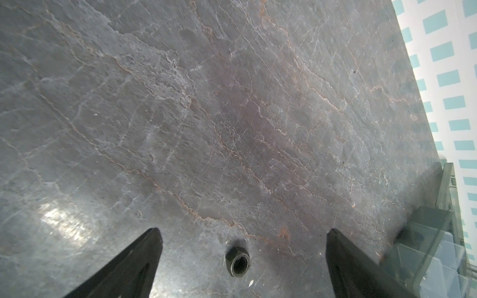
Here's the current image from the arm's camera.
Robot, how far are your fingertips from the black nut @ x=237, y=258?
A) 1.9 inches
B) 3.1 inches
B) 3.1 inches
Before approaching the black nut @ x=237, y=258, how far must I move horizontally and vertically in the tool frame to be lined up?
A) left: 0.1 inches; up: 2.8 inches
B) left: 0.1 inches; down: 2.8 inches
B) left: 0.1 inches; down: 2.8 inches
